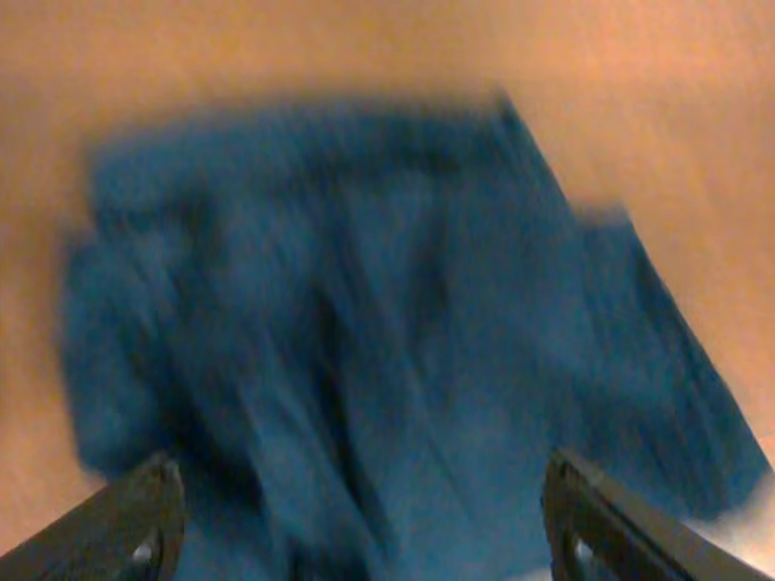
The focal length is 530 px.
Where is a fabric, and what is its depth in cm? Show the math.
Position in the image: (359, 323)
Endpoints: (63, 341), (695, 341)
Size in pixels = 695 − 63 = 632 px
Actual size ≈ 36.5 cm
Depth = focal length × actual size ÷ size in pixels = 530 × 36.5 ÷ 632 = 30.6 cm
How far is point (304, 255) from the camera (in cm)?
30.1
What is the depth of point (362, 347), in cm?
29.0
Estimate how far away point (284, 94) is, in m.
0.331
